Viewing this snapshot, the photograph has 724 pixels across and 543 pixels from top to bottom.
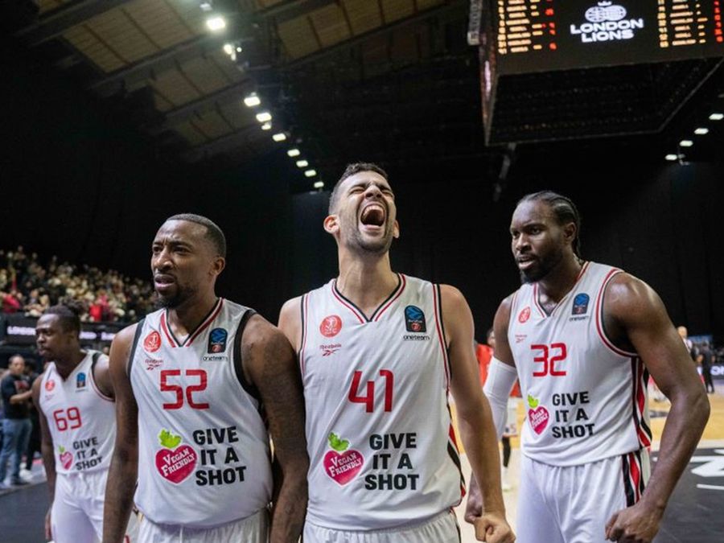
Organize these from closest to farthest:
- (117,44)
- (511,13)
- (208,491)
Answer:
(208,491) < (511,13) < (117,44)

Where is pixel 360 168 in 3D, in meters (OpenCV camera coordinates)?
(-0.01, -0.36, 2.54)

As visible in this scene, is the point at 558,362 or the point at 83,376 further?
the point at 83,376

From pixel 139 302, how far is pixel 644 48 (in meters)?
14.4

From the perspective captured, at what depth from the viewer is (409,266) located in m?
23.9

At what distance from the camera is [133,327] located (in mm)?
2533

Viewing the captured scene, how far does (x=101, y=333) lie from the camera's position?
14.2m

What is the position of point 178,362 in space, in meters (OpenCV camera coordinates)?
(-0.59, 0.29, 2.32)

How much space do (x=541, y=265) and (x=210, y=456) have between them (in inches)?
59.7

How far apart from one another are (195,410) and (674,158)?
2322 cm

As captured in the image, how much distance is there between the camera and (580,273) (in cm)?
298

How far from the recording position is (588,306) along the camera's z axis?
2842 millimetres

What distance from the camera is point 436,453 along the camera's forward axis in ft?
7.31

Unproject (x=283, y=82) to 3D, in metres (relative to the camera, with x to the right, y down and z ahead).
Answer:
(-1.68, -4.03, 15.45)

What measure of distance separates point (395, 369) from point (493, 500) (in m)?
0.52

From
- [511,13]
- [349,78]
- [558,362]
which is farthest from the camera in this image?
[349,78]

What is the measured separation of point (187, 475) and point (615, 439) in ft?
5.08

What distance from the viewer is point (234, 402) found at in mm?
2270

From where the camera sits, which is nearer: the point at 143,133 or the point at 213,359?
the point at 213,359

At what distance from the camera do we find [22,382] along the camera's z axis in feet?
28.6

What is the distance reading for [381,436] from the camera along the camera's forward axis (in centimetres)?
220

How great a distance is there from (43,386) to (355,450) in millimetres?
2787

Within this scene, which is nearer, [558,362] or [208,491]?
[208,491]
